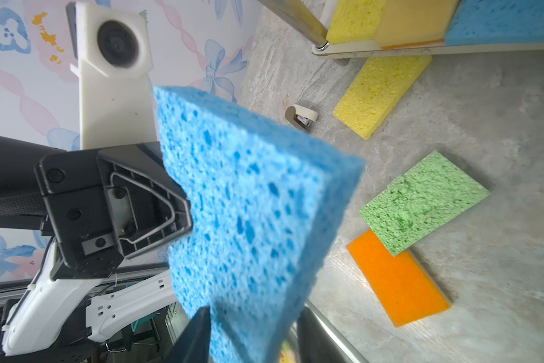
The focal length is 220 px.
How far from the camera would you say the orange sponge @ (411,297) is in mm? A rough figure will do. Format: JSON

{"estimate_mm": 279}

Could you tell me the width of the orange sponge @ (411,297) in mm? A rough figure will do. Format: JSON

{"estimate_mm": 68}

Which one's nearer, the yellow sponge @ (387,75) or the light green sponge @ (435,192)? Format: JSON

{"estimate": "light green sponge"}

